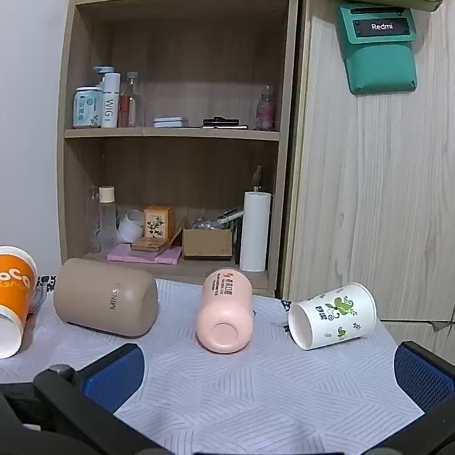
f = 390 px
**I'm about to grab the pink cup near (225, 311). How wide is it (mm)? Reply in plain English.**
The real-world width of the pink cup near (225, 311) is close to 58 mm.

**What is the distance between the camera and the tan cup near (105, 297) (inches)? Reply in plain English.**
The tan cup near (105, 297) has a depth from the camera of 15.1 in.

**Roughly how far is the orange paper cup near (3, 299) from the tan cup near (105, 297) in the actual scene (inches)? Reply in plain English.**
The distance of the orange paper cup near (3, 299) from the tan cup near (105, 297) is about 4.5 in.

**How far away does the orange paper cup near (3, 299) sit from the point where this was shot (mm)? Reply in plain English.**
Looking through the camera, the orange paper cup near (3, 299) is about 339 mm away.

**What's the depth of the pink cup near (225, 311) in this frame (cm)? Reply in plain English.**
From the lens, the pink cup near (225, 311) is about 39.1 cm away.

